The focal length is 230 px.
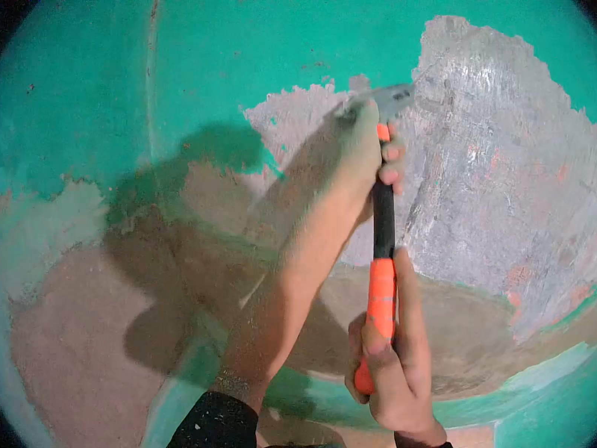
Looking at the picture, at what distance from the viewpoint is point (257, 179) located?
35.5 cm

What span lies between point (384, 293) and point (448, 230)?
0.744ft

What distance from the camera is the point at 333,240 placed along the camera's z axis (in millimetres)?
217

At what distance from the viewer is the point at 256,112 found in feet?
0.972

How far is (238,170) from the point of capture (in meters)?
0.354

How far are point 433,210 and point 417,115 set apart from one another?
0.142 metres

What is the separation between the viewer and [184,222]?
1.471 feet

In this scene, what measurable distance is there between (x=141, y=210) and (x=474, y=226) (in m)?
0.609

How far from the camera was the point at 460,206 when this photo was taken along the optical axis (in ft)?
0.928

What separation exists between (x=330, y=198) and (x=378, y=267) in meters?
0.072

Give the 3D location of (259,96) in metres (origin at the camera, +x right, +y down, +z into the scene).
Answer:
(-0.055, -0.179, 0.282)

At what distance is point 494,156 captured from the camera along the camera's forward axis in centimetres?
22.5

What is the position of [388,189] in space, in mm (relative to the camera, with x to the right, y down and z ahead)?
(81, -31, 194)

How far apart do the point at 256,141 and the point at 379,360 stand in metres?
0.309

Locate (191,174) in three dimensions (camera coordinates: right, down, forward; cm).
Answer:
(-19.5, -9.2, 38.1)

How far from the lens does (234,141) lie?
1.077 feet

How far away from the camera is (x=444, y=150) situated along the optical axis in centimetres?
25.3

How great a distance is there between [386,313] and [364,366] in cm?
4.5
